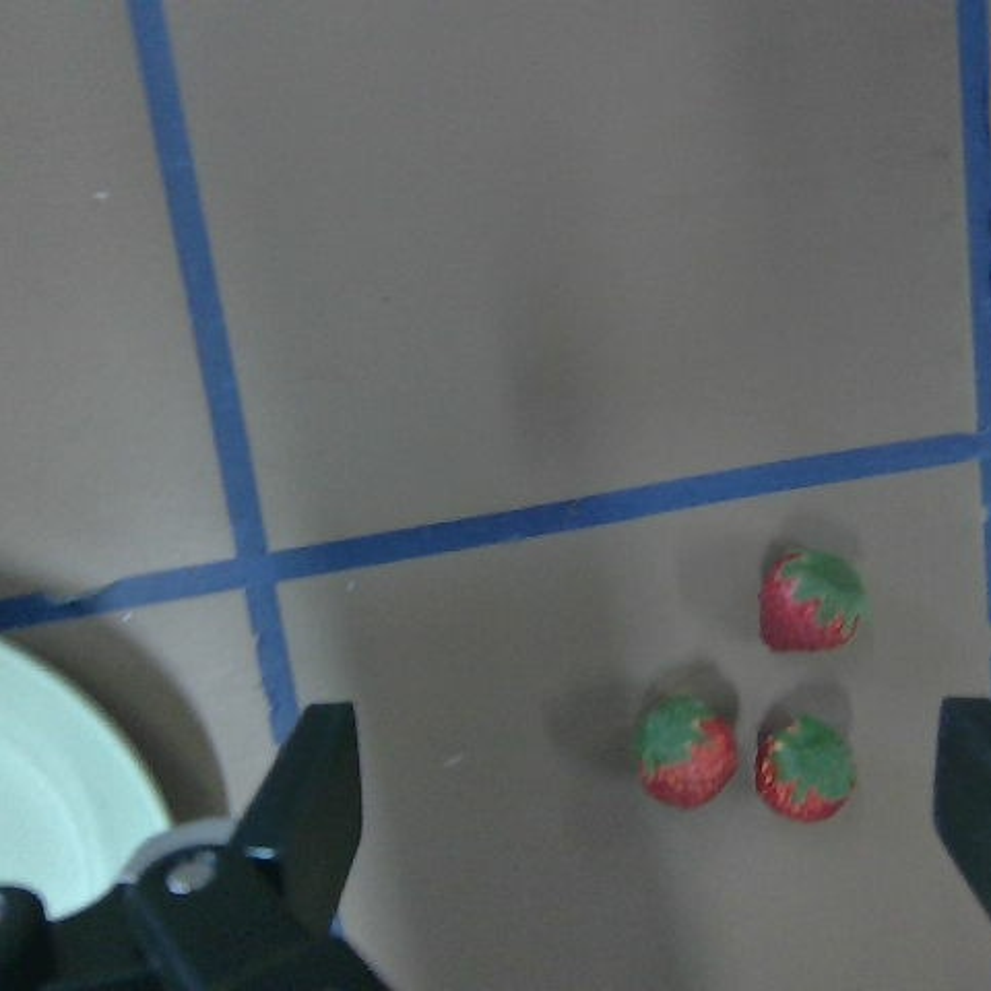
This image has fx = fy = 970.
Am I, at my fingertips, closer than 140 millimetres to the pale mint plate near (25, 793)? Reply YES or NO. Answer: NO
